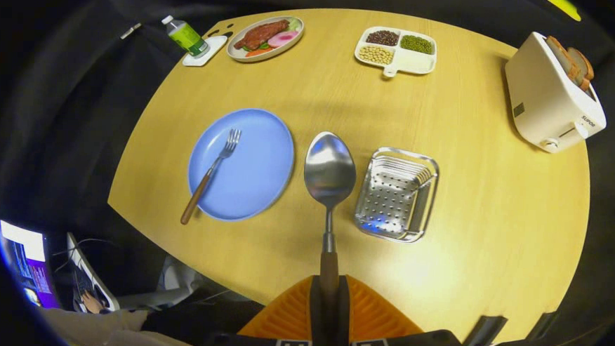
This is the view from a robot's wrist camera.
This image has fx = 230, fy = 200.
### Can you see whether the fork at (205,180) or the food plate at (265,38) is farther from the camera?
Depth comparison of the fork at (205,180) and the food plate at (265,38): the farther is the food plate.

### From the holder at (397,193), how far is the food plate at (265,38)?
Going straight from the holder at (397,193) to the food plate at (265,38) covers 496 mm.

### What is the depth value of the divided dish at (397,50)?
The divided dish at (397,50) sits 365 mm from the camera.

### depth from camera for the holder at (397,193)
The z-distance from the camera to the holder at (397,193) is 293 mm.

### Compare the depth of the surface at (286,188) and the surface at (438,268). Which is farther?
Of the surface at (286,188) and the surface at (438,268), the one with the larger depth is the surface at (286,188).

### Let me know the depth of the surface at (468,108).
The surface at (468,108) appears at a camera distance of 307 mm.

